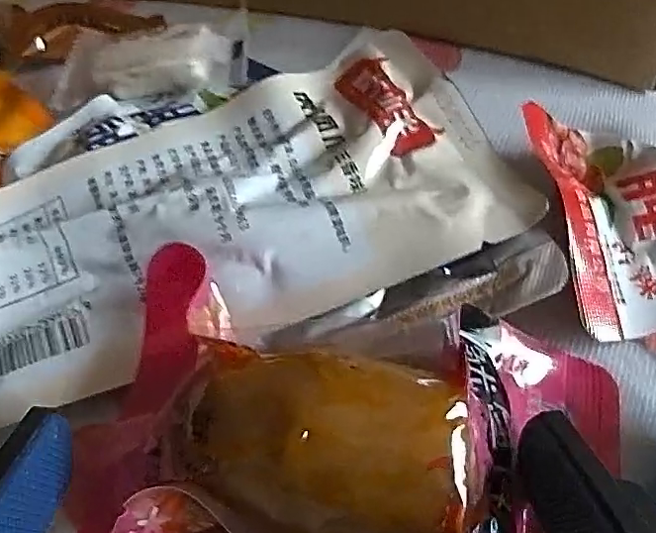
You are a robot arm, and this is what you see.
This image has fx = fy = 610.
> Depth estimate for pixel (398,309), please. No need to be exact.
130 millimeters.
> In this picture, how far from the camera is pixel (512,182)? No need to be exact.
139 millimeters.
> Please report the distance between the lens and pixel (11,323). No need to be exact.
127 millimeters.
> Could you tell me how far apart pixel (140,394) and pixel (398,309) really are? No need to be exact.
58 millimeters.
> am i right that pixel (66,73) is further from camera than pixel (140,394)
Yes.
